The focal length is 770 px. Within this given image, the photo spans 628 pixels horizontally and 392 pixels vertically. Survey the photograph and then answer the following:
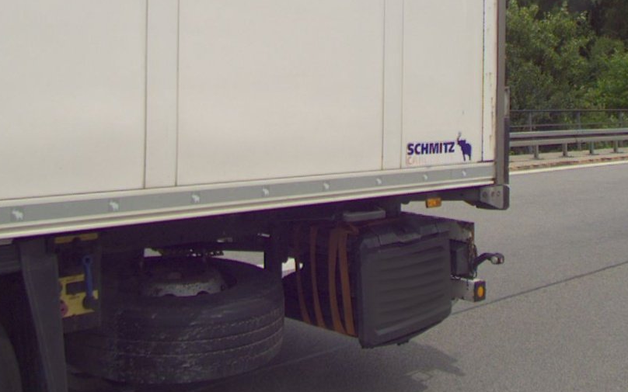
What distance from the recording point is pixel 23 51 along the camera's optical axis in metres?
2.23

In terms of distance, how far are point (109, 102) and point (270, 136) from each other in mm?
709

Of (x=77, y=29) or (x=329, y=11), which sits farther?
(x=329, y=11)

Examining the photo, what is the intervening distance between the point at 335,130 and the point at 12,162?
137 centimetres

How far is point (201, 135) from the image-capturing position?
2.72m

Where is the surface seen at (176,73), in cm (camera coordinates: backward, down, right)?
(-261, -41, -48)

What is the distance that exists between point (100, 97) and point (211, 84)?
1.48 ft

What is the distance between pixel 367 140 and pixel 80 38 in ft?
4.58

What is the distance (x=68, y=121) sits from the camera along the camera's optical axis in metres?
2.36

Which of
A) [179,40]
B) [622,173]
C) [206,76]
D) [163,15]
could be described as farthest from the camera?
[622,173]

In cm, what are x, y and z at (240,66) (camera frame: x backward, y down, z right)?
(-279, -46, -27)

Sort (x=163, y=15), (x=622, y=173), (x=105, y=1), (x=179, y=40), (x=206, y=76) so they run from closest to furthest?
(x=105, y=1) < (x=163, y=15) < (x=206, y=76) < (x=179, y=40) < (x=622, y=173)

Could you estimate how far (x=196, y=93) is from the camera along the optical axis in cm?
271

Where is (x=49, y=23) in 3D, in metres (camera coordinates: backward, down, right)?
(-2.29, -0.51, -0.82)

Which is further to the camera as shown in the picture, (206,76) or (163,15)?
(206,76)

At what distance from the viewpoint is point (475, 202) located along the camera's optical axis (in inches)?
437

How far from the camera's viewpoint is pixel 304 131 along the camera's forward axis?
308 cm

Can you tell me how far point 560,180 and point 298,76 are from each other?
12.0 m

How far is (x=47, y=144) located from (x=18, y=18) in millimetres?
382

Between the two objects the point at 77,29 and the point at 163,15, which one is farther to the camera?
the point at 163,15

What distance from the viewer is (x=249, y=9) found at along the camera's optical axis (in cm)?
279

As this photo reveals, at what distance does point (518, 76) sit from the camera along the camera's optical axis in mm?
37851

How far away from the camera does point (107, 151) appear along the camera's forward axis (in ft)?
8.08
